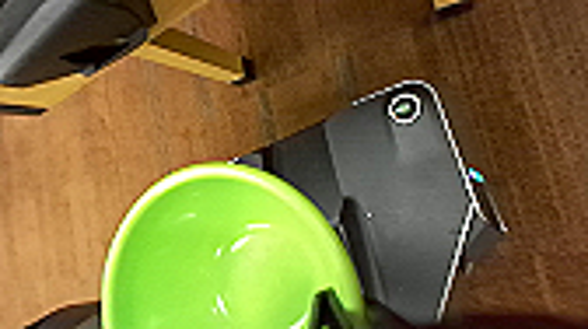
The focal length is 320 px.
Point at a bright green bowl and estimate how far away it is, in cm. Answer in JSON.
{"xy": [229, 264], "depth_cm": 16.7}
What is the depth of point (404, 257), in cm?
55.7
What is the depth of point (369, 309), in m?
0.113
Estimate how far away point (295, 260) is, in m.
0.155
